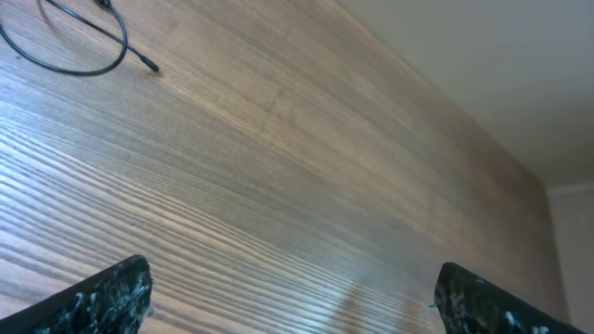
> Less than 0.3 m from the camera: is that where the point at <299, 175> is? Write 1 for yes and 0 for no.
0
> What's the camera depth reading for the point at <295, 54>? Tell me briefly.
0.497 m from the camera.
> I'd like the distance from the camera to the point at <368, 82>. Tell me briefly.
I'd say 0.586 m.
